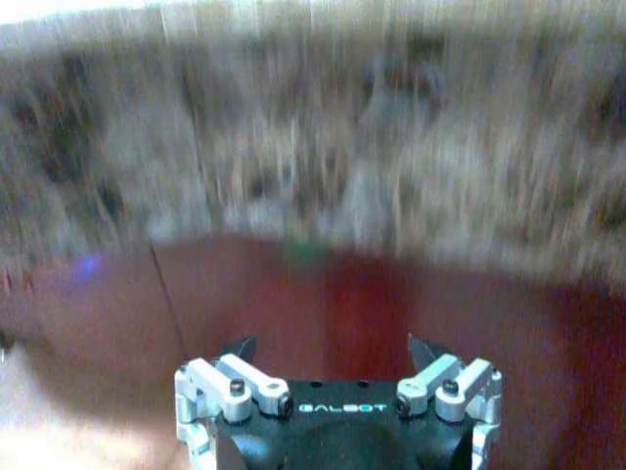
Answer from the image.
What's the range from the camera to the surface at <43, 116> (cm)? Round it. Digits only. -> 31
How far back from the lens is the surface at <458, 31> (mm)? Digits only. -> 245
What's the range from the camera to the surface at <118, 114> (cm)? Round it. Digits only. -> 33
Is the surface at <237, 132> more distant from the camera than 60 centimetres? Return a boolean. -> false
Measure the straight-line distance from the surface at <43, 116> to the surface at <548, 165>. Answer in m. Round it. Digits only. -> 0.48
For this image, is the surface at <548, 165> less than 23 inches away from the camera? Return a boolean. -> true
